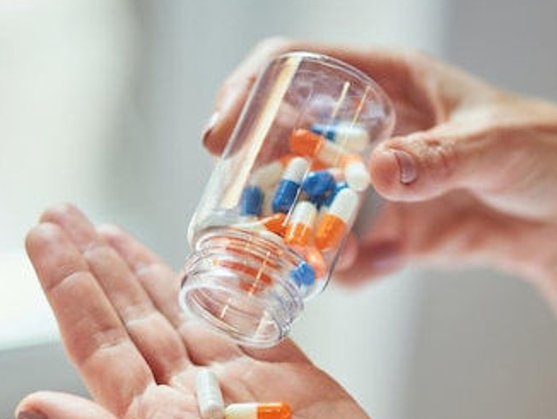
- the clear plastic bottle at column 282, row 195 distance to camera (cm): 51.9
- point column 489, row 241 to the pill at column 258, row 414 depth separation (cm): 13.3
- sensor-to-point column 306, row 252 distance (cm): 51.9
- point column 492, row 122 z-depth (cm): 54.0
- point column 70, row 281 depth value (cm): 49.6
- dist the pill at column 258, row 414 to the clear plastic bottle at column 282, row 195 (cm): 7.2
